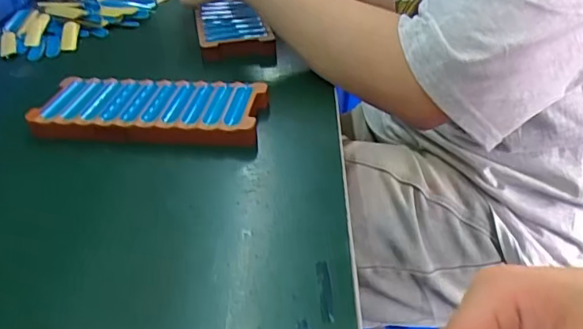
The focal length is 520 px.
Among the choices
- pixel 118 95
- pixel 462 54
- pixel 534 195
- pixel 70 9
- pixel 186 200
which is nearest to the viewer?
pixel 186 200

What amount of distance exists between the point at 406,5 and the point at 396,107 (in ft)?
0.859

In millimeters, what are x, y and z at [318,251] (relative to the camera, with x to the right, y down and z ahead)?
(15, 48, 286)

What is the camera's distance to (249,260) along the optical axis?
282 mm

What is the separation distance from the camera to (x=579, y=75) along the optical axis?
0.456m

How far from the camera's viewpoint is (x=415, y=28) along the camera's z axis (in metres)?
0.390

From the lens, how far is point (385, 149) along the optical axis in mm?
605

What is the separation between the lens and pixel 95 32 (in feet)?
1.915

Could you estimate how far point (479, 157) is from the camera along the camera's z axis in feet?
1.768

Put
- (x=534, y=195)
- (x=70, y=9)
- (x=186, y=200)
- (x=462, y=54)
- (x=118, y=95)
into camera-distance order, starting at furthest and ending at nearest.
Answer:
(x=70, y=9), (x=534, y=195), (x=118, y=95), (x=462, y=54), (x=186, y=200)

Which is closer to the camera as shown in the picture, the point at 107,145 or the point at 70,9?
the point at 107,145

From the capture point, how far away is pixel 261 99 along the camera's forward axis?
1.378 feet

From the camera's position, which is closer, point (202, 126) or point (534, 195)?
point (202, 126)

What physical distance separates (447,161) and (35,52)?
45.8 cm

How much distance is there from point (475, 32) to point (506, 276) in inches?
9.13

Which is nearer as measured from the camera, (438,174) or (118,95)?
(118,95)

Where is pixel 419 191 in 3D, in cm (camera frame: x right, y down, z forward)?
(13.5, 2.9, 54.6)

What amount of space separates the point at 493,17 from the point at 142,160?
10.80 inches

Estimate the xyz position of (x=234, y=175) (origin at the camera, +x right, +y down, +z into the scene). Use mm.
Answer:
(-39, 8, 350)

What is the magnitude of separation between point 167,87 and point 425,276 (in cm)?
32.5

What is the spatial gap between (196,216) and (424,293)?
13.46 inches

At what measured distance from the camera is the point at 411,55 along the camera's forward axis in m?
0.391

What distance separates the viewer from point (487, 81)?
39.3 cm
